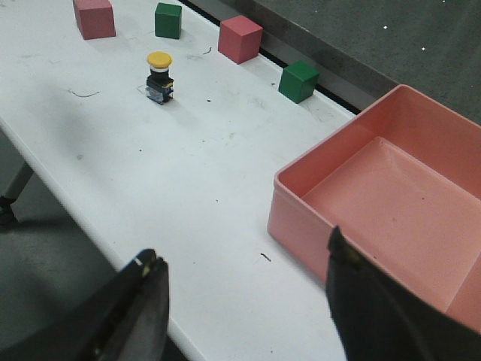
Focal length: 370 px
Prompt: To list the pink cube at <239, 39> ahead of the yellow cap at <159, 59> when naming things across the image from one edge to the other, which edge, right or left, do you begin at?
Response: right

Prompt: If the arm slides the yellow cap at <159, 59> to the left in the image, does that move it away from or toward the pink cube at <239, 39>?
Response: away from

Prompt: In a selfie-style mirrored version of this photo, is the large salmon-pink plastic bin at <394, 178> on the left side?
Response: yes

